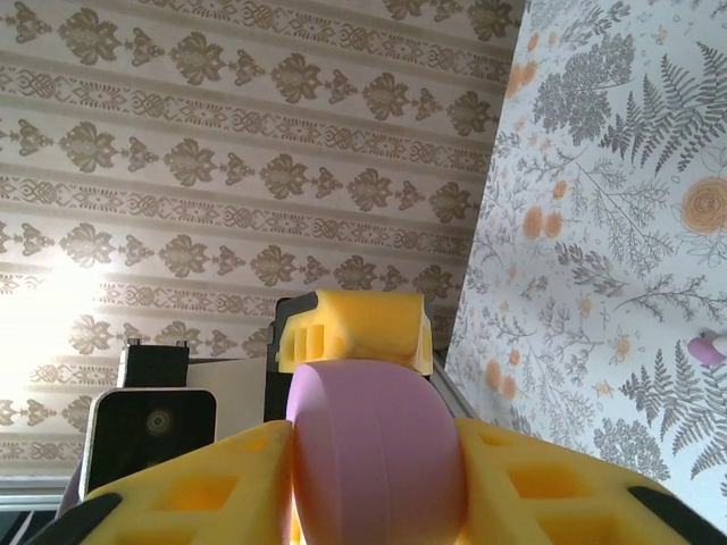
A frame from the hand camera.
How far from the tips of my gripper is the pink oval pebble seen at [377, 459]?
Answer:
Roughly 0.020 m.
